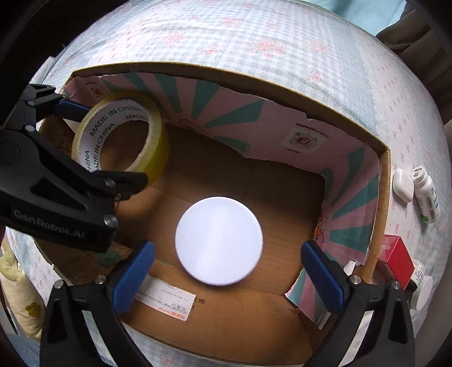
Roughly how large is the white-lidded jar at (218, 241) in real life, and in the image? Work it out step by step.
Real span ≈ 7.2 cm
Edges: (174, 241), (263, 241)
Span in pixels = 263 − 174 = 89 px
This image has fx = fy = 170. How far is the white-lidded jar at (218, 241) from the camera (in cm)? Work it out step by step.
Distance = focal length × real span / span in pixels = 170 × 7.2 / 89 = 13.8 cm
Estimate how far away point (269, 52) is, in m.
0.194
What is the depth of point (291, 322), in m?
0.108
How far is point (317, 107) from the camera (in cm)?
8.6
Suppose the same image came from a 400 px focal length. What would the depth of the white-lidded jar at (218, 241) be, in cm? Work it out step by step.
Distance = focal length × real span / span in pixels = 400 × 7.2 / 89 = 32.4 cm
